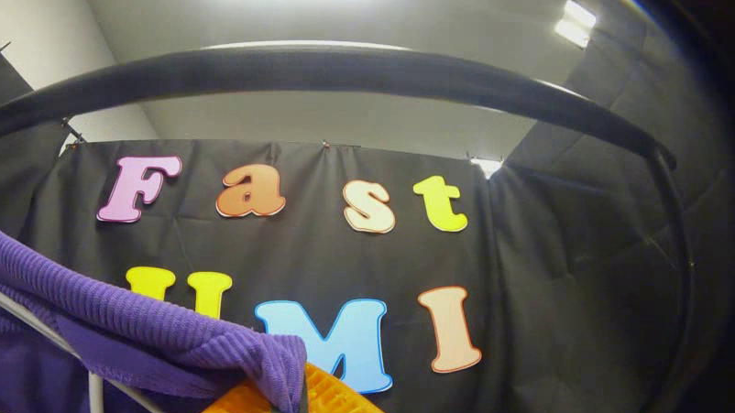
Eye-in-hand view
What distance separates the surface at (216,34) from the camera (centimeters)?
144.6 cm

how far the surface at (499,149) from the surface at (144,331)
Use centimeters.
344.9 cm

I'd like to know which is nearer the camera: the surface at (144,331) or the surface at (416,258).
The surface at (144,331)

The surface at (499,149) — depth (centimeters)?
303.5 cm

